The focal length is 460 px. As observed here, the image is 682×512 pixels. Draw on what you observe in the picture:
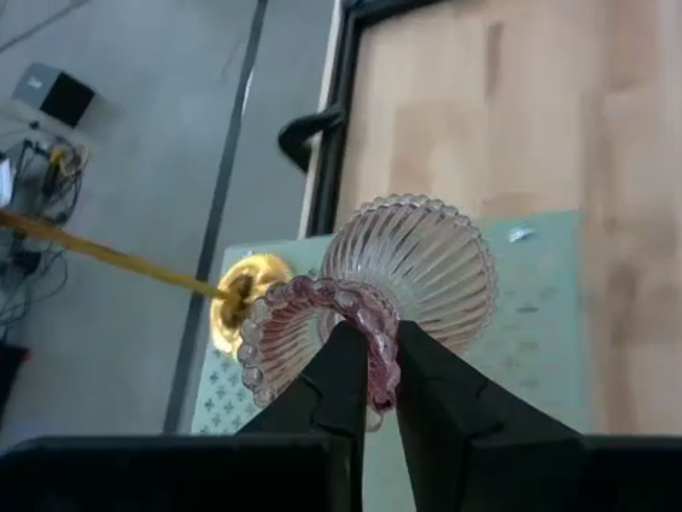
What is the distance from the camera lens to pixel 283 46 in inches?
78.49

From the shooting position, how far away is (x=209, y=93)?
2.170 metres

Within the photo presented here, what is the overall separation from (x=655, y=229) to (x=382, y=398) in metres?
0.295

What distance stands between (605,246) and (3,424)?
2.700 m

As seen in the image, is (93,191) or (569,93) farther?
(93,191)

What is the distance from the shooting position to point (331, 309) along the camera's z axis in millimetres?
111

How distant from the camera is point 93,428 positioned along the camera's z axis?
1830 millimetres

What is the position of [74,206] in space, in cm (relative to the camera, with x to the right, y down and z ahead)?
(-144.9, -26.6, 248.1)

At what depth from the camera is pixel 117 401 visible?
5.933 ft

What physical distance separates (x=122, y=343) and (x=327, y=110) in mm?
1771

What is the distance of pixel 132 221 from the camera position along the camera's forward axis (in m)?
2.155

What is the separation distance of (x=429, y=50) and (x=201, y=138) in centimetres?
181.5

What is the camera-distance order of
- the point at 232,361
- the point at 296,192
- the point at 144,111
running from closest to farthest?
1. the point at 232,361
2. the point at 296,192
3. the point at 144,111

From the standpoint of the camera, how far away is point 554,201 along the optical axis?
0.348 metres

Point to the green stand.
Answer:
[532,327]

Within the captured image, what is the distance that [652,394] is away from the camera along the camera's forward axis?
278mm

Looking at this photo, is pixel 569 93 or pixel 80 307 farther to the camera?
pixel 80 307

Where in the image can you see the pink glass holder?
(414, 263)

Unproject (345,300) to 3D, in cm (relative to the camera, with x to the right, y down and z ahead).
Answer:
(0.1, 1.0, 10.7)
